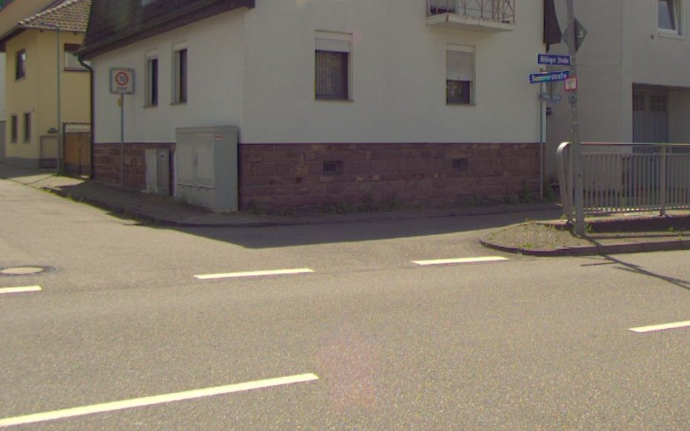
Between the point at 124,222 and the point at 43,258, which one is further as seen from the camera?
the point at 124,222

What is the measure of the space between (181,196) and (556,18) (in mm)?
13569

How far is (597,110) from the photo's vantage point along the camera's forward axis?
21766 millimetres

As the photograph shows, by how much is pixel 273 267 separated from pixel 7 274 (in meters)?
2.77

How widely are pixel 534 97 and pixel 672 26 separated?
7.24m

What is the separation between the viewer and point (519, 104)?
18.9 metres

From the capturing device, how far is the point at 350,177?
1619 cm

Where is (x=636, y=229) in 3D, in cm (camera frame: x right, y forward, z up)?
(490, 1223, -22)

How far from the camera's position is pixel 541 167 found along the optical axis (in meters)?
23.4

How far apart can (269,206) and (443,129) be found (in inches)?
197

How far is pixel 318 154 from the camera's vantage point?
15648mm

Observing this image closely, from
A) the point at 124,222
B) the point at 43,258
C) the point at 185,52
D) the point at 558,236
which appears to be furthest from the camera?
the point at 185,52

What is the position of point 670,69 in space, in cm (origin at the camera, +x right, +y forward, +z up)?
(1041, 2280, 449)

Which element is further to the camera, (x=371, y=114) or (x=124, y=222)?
(x=371, y=114)

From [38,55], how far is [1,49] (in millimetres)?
13352

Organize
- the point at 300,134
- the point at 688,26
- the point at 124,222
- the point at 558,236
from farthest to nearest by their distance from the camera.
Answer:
1. the point at 688,26
2. the point at 300,134
3. the point at 124,222
4. the point at 558,236

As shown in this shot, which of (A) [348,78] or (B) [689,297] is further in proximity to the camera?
(A) [348,78]

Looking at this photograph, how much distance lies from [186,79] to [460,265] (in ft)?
32.3

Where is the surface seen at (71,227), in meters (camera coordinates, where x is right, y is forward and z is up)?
(-4.43, 12.00, -0.17)

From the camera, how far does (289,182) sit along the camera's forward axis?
15.3m

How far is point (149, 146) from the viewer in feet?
57.7

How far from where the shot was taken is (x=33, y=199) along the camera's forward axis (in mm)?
16919

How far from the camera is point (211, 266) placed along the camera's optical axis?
850 cm
